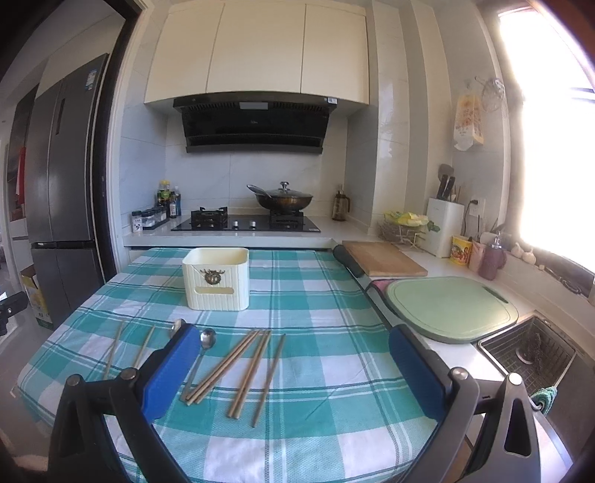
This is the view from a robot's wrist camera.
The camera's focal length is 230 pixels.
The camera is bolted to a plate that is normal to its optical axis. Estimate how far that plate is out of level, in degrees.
74

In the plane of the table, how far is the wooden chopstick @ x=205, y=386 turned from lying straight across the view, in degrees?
71

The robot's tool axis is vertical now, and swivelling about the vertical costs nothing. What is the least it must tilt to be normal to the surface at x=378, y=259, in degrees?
1

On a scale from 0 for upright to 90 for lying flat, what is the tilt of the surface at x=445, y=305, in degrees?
90

